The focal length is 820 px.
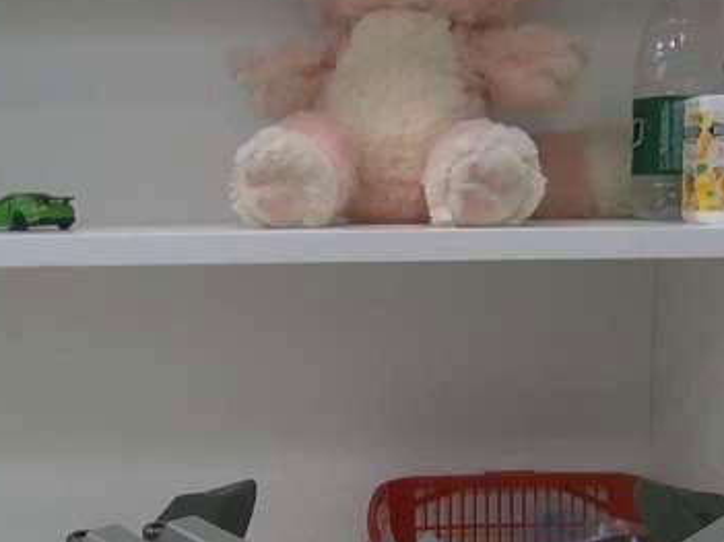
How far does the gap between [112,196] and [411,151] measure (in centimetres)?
29.6

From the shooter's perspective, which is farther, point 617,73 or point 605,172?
point 617,73

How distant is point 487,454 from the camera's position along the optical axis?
0.722 metres

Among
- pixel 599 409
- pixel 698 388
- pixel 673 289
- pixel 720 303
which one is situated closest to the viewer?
pixel 720 303

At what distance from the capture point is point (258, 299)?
714 mm

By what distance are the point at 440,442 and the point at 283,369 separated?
154 mm

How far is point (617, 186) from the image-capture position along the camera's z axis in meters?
0.626

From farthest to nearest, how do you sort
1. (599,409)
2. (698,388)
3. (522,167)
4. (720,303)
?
1. (599,409)
2. (698,388)
3. (720,303)
4. (522,167)

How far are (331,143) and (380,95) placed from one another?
0.063 meters

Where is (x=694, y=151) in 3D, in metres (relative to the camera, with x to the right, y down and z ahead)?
(0.208, -0.075, 0.499)

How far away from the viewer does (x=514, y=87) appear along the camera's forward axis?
564mm

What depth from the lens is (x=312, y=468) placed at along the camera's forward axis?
0.727 metres

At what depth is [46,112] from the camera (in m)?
0.705

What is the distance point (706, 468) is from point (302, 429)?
0.340 metres

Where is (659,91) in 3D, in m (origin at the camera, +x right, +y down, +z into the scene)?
(0.203, -0.123, 0.550)

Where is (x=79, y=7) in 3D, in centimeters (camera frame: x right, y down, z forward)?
(-23.3, -21.9, 69.5)

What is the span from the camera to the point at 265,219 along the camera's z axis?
0.513 m

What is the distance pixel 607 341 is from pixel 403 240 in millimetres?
321

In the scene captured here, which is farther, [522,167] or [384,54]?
[384,54]

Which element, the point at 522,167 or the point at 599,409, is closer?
the point at 522,167

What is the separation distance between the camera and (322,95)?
0.587 m

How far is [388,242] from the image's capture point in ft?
1.533

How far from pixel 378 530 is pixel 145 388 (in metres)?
0.248
